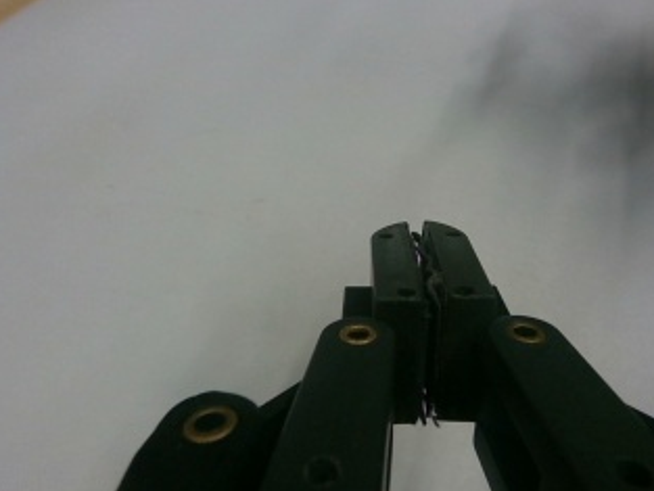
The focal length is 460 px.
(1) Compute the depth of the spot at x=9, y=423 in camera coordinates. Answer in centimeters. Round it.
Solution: It's about 17 centimeters away.
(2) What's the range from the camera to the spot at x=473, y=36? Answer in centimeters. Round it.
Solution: Looks like 28 centimeters.
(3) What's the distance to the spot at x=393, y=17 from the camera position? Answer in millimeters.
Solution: 299 millimeters from the camera.
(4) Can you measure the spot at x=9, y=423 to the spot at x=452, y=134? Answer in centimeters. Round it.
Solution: It comes to 22 centimeters.
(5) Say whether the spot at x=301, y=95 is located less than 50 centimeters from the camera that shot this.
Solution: Yes.
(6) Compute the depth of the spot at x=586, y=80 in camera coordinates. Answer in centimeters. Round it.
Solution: It's about 24 centimeters away.
